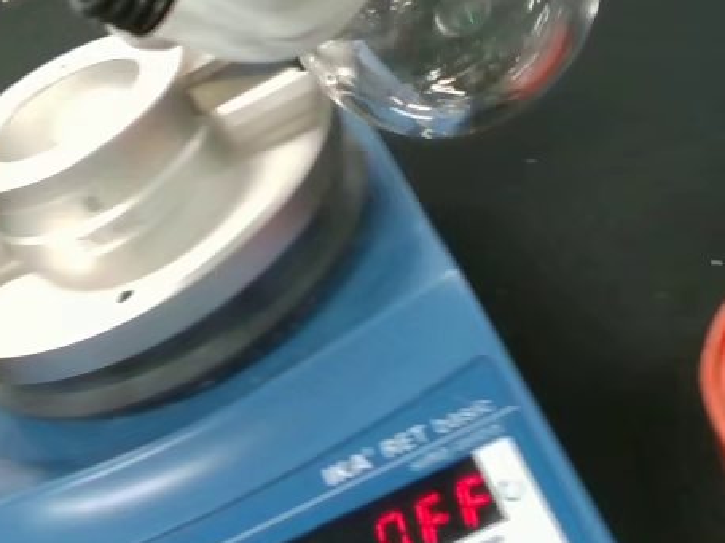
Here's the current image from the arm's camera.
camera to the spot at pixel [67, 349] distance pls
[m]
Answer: 0.244 m.
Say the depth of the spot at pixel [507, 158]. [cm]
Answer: 39.1 cm.
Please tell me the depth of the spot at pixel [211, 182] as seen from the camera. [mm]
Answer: 272 mm.
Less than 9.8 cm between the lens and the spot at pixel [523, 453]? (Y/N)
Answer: N.
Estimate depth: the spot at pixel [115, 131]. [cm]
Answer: 25.5 cm.
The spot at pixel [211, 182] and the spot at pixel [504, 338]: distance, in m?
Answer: 0.112 m.
